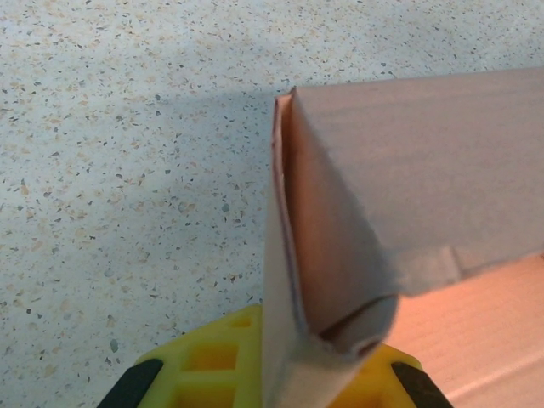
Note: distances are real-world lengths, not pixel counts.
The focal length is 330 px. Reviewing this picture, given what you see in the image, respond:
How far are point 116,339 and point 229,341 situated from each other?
0.352 feet

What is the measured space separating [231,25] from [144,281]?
189mm

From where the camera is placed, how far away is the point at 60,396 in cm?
13.9

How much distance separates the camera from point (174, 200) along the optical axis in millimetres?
182

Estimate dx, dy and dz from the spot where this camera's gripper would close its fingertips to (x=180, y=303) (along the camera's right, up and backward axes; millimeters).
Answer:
(-46, -15, -69)

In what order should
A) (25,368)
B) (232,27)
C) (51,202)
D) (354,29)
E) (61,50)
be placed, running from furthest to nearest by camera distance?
1. (354,29)
2. (232,27)
3. (61,50)
4. (51,202)
5. (25,368)

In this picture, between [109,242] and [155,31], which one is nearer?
[109,242]

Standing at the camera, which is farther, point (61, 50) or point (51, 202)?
point (61, 50)

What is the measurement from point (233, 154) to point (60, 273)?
0.109 meters

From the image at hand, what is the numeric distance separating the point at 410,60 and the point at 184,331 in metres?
0.254

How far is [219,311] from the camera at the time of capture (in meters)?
0.164

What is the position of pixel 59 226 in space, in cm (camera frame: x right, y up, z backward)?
(-10.7, -1.2, -16.5)

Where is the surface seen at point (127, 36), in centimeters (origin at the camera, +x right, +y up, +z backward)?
(-9.6, 11.2, -21.9)

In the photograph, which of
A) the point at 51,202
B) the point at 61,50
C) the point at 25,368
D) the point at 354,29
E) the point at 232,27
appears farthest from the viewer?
the point at 354,29

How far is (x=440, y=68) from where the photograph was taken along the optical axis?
0.266m

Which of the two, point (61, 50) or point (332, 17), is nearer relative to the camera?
point (61, 50)

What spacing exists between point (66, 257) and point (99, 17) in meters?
0.164

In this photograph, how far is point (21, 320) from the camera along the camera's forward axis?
5.79 inches

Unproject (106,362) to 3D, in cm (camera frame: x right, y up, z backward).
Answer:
(-7.4, -7.1, -14.7)

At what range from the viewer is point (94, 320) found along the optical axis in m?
0.152

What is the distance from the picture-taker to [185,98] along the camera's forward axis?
0.684 ft

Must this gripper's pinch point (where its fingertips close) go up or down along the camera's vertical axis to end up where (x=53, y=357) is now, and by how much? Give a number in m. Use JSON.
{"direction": "down", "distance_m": 0.033}

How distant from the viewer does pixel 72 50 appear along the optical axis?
0.677ft

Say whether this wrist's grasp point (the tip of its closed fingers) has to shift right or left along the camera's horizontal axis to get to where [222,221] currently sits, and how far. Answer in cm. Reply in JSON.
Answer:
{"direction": "left", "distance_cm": 2.9}

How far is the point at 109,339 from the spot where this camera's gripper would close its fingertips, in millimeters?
99

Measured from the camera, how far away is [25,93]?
0.189 metres
